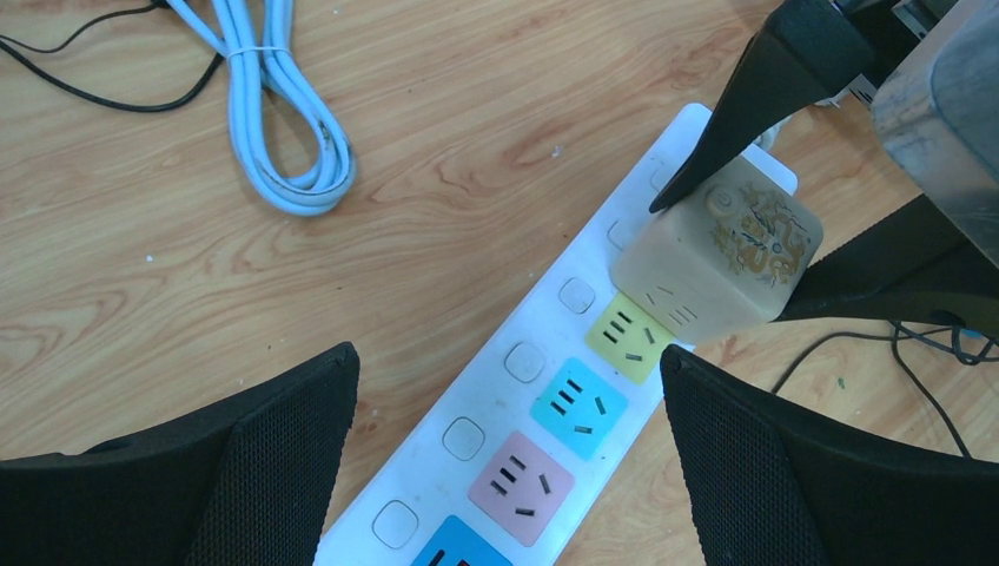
- Should a centred tool travel away from or towards the right side of the frame to grab the beige cube plug near x=713, y=264?
- Towards
- Excluding the object nearer the left edge of the view, which one remains, the white power strip near x=480, y=495 or the beige cube plug near x=713, y=264?
- The beige cube plug
- If you spun the picture half a turn, which of the beige cube plug near x=713, y=264 or the white power strip near x=480, y=495 would sit lower in the frame?
- The beige cube plug
